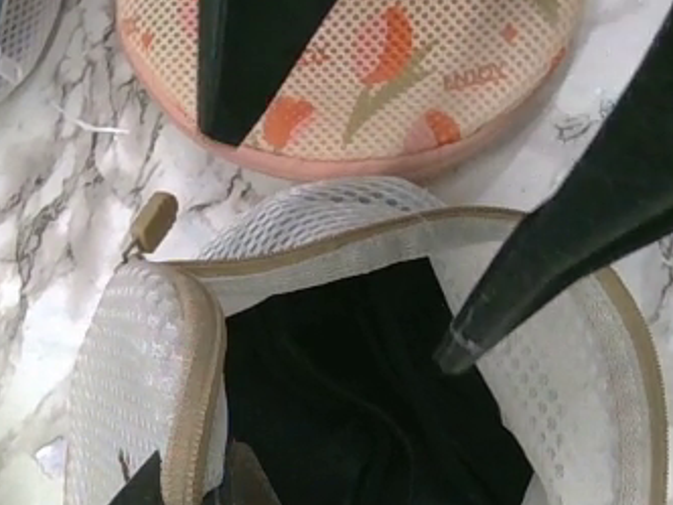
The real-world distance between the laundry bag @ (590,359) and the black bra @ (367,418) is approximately 65 mm.
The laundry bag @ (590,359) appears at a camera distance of 250 mm.
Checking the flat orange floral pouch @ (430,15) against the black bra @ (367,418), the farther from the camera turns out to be the flat orange floral pouch.
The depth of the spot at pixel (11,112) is 397 mm.
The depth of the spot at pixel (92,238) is 386 mm.
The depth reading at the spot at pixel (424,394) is 270 mm.
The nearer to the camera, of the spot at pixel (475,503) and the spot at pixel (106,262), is the spot at pixel (475,503).
